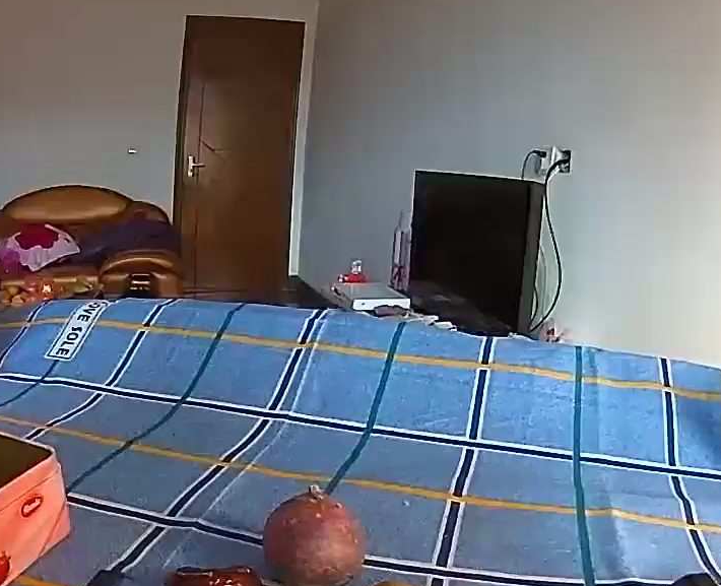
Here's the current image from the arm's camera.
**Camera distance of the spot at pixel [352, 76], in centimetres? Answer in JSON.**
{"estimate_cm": 362.3}

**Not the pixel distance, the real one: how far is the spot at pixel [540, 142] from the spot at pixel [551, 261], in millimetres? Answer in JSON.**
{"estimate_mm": 401}

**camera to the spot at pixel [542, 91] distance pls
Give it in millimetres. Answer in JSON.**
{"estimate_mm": 1877}

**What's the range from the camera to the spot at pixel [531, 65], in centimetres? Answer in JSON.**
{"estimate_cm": 192.8}

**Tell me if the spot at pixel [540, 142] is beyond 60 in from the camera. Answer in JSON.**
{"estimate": true}

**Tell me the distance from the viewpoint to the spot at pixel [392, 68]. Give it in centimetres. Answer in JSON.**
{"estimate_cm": 303.7}

